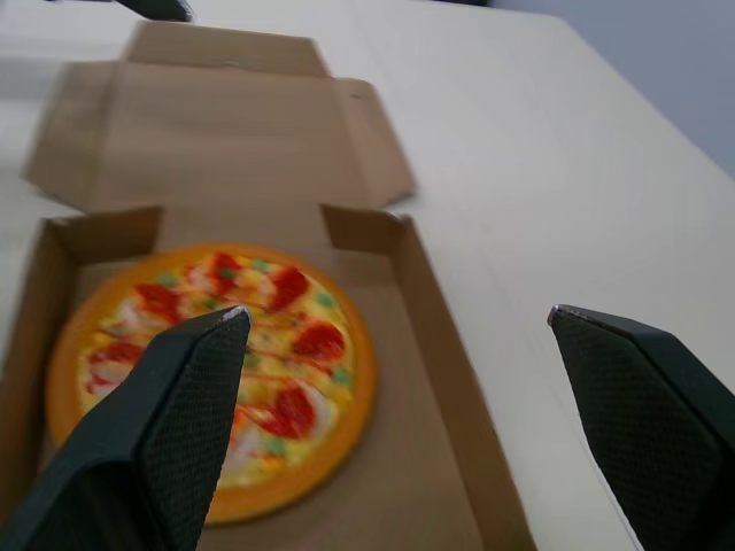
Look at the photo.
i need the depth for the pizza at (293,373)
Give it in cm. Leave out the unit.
25.0

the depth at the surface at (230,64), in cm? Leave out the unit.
46.6

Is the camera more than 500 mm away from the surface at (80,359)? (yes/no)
No

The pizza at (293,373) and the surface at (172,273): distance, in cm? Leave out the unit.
10.0

